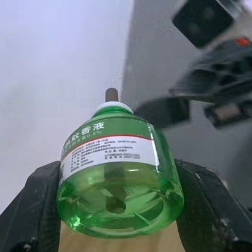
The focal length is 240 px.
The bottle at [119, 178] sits 2.7 in from the camera.
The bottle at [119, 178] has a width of 1.5 in.
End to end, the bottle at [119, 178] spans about 2.2 in.
